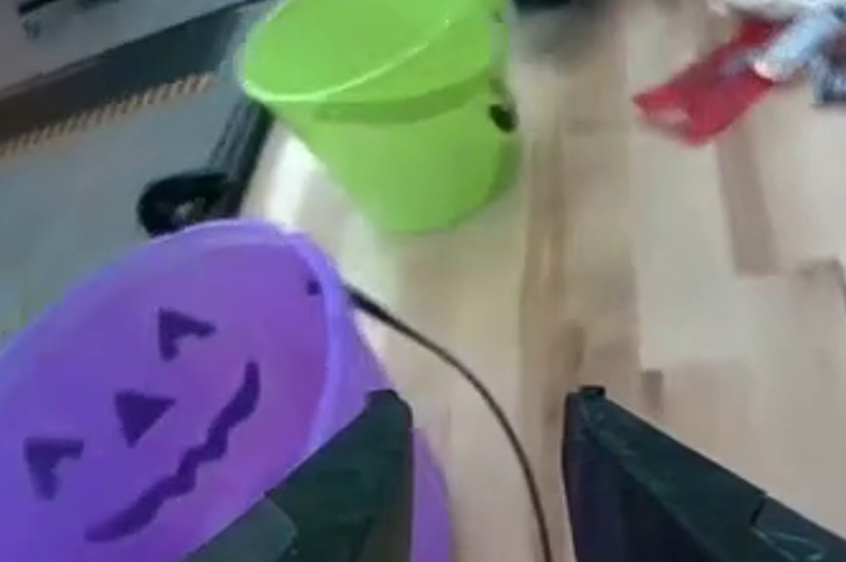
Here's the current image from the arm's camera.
From the fingertips, the distance to the green bucket at (x=439, y=160) comes to 34 cm.
To bring the tool in line with the purple bucket at (x=196, y=355), nudge it left.
